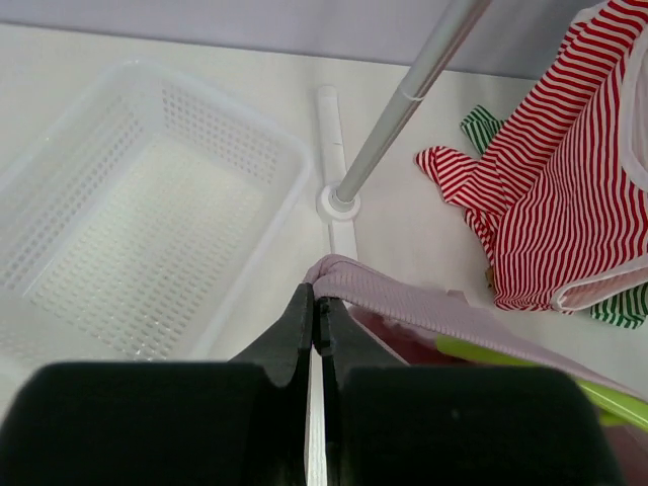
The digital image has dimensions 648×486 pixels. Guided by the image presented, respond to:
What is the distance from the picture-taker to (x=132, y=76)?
0.457 metres

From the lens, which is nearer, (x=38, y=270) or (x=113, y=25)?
(x=38, y=270)

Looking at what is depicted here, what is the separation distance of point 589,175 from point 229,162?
16.67 inches

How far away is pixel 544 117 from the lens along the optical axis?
46.9 centimetres

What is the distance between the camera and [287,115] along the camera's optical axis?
585 millimetres

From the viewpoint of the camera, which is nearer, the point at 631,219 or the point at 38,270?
the point at 631,219

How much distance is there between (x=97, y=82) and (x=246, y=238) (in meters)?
0.244

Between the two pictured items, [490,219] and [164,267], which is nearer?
[164,267]

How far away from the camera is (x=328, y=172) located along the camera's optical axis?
551 mm

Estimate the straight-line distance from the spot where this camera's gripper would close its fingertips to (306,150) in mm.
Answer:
333

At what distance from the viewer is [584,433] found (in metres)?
0.032

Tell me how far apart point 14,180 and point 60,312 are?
0.154 meters

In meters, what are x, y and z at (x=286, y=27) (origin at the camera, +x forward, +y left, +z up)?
(0.573, 0.058, 0.320)

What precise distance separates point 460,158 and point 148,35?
1.629 ft

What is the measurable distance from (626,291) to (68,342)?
686 mm

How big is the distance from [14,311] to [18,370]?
72 millimetres

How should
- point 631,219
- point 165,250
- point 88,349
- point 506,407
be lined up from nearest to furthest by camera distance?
point 506,407
point 631,219
point 88,349
point 165,250

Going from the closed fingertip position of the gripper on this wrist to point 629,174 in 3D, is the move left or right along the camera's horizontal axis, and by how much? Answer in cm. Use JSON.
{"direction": "right", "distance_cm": 28.0}

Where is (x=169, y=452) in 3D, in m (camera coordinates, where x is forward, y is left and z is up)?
(0.030, 0.012, -0.016)

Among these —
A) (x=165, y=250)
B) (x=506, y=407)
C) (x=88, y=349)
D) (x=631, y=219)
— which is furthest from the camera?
(x=165, y=250)

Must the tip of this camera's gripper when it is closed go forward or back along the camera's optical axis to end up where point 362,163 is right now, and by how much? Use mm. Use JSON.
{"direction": "forward", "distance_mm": 272}

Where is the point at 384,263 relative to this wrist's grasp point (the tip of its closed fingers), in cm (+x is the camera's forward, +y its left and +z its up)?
(38.9, -8.2, -0.4)

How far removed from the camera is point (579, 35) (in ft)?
1.345

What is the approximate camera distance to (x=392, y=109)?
1.100 ft

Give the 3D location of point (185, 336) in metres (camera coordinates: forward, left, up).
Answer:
(0.465, 0.165, -0.106)

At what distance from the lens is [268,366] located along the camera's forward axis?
0.078m

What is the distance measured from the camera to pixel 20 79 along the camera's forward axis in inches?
20.89
